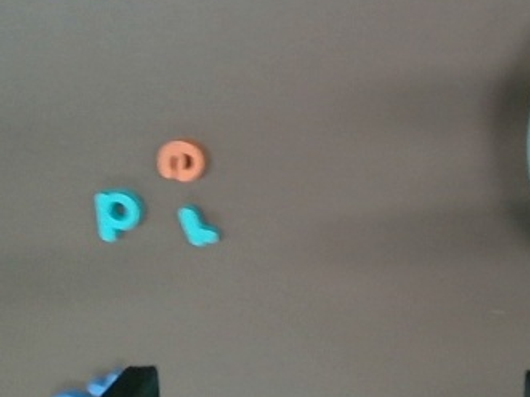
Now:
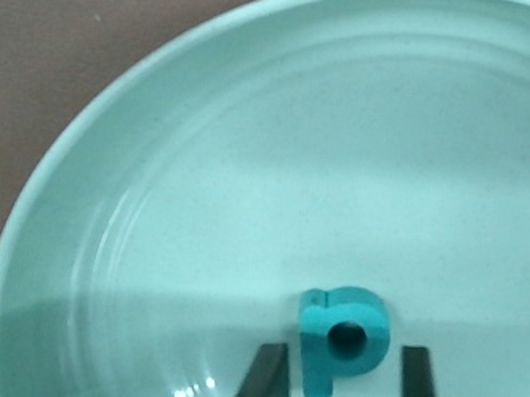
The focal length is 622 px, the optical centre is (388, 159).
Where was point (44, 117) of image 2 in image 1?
[526, 43]
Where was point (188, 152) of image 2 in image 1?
out of view
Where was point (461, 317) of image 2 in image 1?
out of view
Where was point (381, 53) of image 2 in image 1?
out of view
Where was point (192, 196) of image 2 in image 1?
out of view
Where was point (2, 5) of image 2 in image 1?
out of view
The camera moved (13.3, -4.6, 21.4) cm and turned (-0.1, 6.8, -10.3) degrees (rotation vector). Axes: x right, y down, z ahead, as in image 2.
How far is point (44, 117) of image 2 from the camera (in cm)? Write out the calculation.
In image 1: (526, 43)
Lens distortion: small
Without the rotation = (526, 43) rotated by (0.1, -6.8, 10.3) degrees = (469, 64)
Disparity in x = 469 − 44 = 425 px
Pixels from centre = 469 − 388 = 81 px
Depth = (focal length × move right − pixels from centre × move ahead) ÷ disparity = (622 × 13.3 − 81 × 21.4) ÷ 425 = (8272.6 − 1733.4) ÷ 425 = 6539.2 ÷ 425 = 15.4 cm
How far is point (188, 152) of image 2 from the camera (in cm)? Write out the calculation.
In image 1: out of view, so can't triangulate
Depth by eye ≈ 14.9 cm
